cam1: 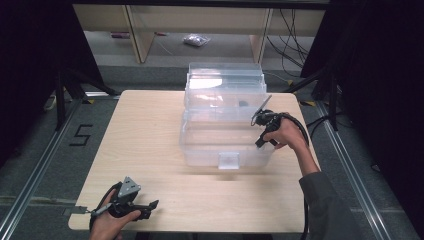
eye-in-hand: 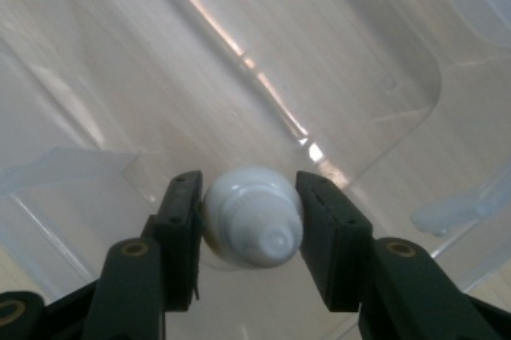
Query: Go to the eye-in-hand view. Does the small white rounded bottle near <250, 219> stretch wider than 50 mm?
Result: no
